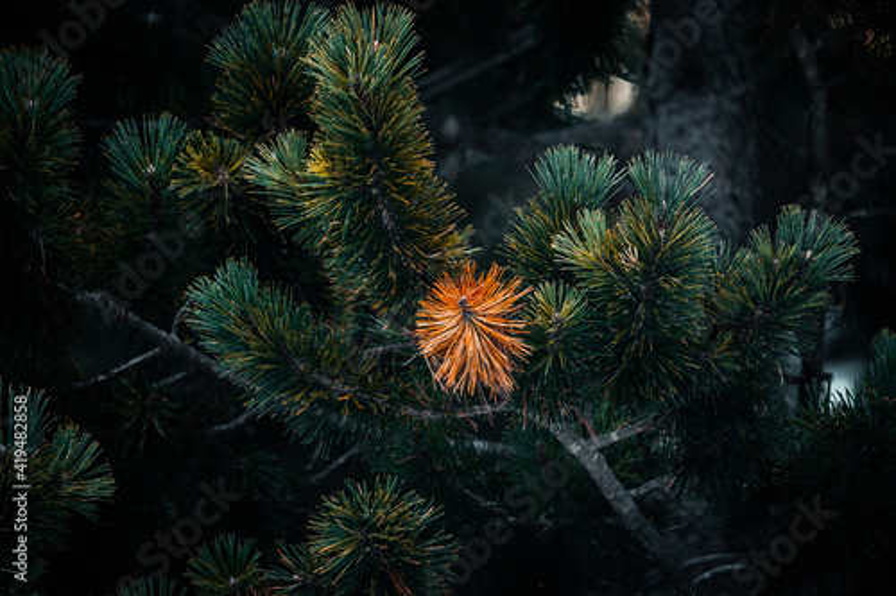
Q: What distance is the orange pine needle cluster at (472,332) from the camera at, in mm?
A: Roughly 789 millimeters.
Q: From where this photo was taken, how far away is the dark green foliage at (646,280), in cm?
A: Close to 81.0 centimeters.
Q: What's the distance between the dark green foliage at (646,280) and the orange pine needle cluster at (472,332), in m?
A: Approximately 0.149 meters.
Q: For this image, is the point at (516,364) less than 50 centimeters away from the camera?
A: nope
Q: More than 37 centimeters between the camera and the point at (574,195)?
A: yep
